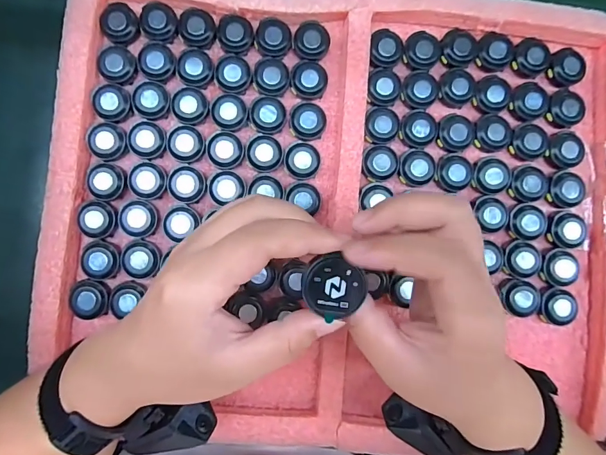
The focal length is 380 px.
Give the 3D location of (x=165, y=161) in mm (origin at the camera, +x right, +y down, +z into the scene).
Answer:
(-111, -53, 302)

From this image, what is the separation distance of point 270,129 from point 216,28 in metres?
0.092

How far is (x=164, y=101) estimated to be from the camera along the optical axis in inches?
11.54

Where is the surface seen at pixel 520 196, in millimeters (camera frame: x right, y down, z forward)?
(175, -25, 317)

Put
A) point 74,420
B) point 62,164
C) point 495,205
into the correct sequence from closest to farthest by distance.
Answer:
point 74,420, point 62,164, point 495,205

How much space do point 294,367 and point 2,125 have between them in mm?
417

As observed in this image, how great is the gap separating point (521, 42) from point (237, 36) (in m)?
0.235

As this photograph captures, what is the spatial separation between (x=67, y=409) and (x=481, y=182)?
32.2 centimetres

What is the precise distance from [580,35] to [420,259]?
29.4 cm

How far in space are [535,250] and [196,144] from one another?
28.4cm

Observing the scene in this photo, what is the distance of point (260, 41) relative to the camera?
0.983 ft

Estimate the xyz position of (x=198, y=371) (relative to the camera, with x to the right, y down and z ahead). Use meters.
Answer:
(-0.048, 0.065, 0.175)

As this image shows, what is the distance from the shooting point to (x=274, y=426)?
29.9 centimetres

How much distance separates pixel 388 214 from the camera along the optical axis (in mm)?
175

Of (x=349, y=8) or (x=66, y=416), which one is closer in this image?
(x=66, y=416)

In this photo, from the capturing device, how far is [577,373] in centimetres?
33.0

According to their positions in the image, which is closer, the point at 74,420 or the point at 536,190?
the point at 74,420

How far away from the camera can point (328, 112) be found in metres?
0.316

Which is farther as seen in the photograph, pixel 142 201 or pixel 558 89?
pixel 558 89

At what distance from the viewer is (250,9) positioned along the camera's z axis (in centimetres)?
29.6

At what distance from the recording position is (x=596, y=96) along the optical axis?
0.330 m

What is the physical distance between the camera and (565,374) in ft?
1.086

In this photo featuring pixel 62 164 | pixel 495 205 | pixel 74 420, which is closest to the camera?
pixel 74 420
